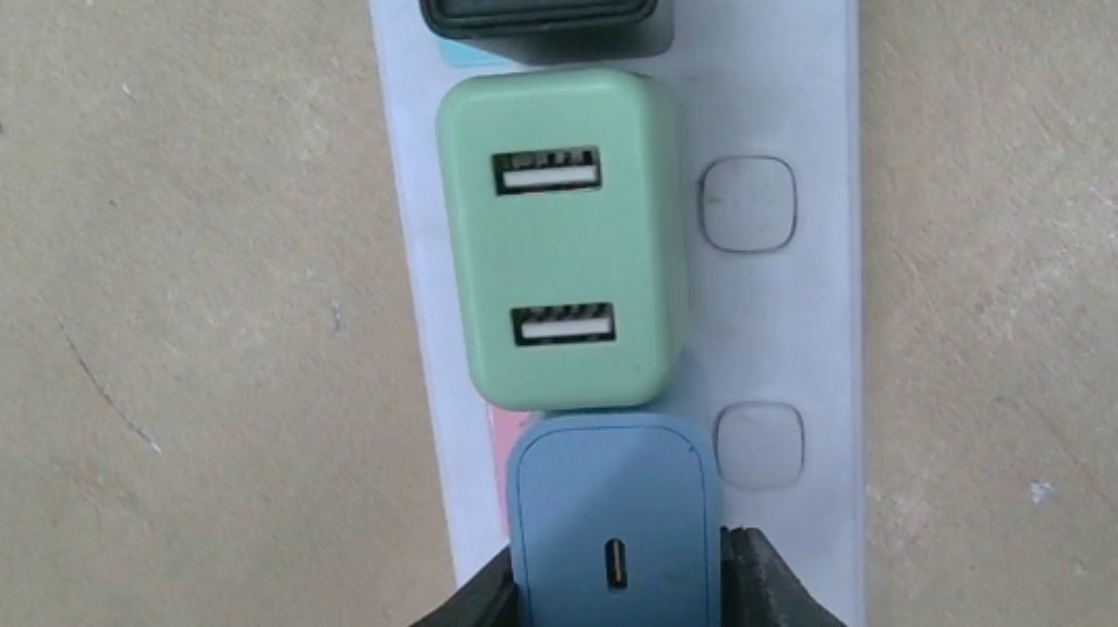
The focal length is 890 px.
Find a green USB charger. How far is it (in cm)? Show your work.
Location: (557, 139)
Edge pixels: (552, 73), (577, 407)
Size in the image = √((577 − 552)² + (407 − 73)²) = 335 px
Real size ≈ 4.4 cm
Depth = focal length × real size ÷ size in the image = 890 × 4.4 ÷ 335 = 11.7 cm
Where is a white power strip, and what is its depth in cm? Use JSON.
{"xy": [758, 67], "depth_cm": 16.0}
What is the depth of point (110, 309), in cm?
19.1
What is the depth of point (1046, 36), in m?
0.163
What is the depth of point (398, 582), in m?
0.206
